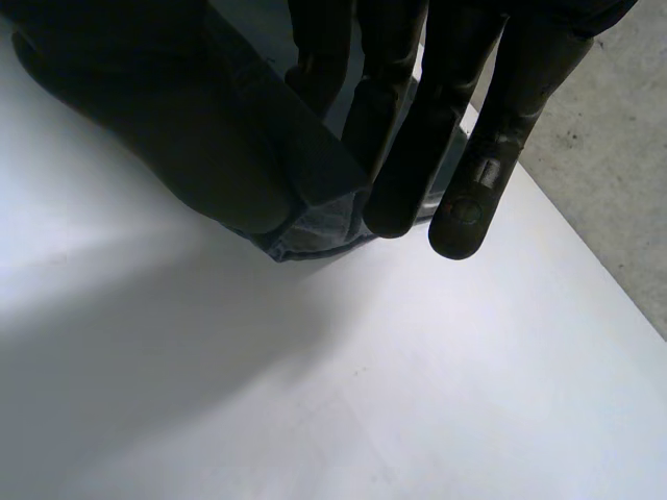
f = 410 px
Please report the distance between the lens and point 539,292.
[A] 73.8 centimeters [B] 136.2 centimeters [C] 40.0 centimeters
C
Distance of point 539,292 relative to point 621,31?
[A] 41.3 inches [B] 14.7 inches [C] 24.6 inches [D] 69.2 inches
B
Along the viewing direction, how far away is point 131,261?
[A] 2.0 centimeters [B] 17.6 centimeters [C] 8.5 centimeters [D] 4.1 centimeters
B
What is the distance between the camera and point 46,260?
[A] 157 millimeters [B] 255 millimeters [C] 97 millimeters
A
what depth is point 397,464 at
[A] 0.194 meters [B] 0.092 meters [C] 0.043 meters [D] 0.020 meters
A
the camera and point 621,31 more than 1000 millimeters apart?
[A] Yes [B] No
B
